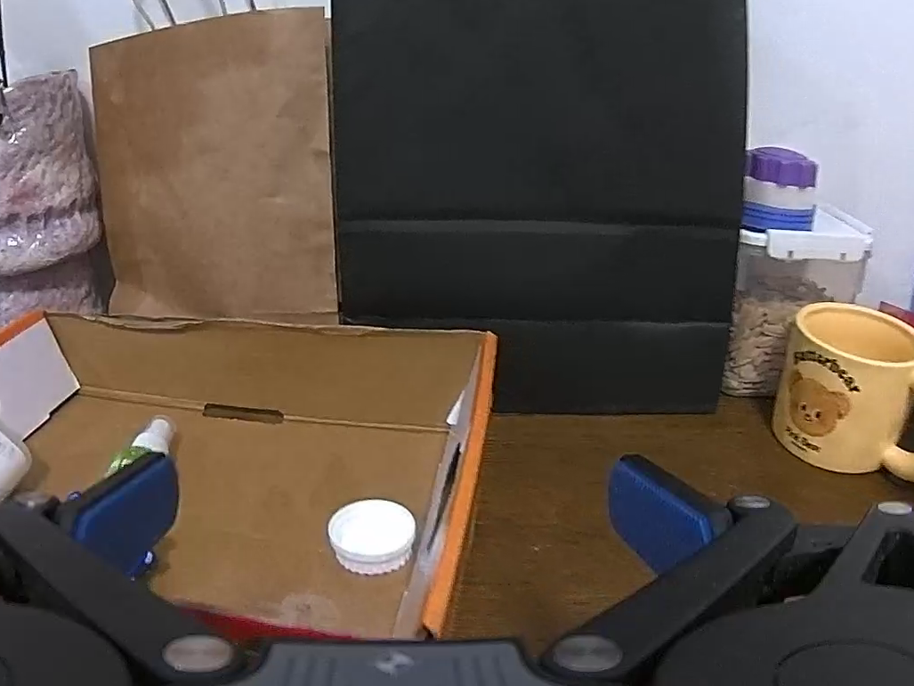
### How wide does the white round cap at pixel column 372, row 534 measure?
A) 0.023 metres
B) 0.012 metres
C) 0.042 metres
C

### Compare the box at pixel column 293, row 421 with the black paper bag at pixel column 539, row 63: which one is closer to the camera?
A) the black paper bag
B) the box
A

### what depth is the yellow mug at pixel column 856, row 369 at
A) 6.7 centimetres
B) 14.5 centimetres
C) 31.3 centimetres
C

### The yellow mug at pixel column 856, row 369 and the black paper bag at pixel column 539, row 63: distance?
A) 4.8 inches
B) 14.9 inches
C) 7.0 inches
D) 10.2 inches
D

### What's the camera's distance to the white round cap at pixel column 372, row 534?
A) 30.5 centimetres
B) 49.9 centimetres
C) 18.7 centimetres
A

